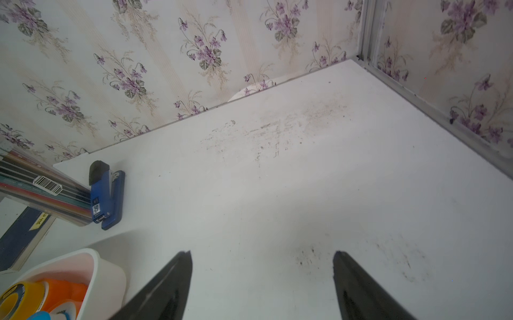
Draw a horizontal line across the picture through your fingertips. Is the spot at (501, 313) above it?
No
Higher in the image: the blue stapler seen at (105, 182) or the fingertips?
The blue stapler seen at (105, 182)
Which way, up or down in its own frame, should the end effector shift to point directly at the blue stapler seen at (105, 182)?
Down
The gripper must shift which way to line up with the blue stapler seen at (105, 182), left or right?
Left
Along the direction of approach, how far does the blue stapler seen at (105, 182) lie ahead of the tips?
Approximately 10.2 inches
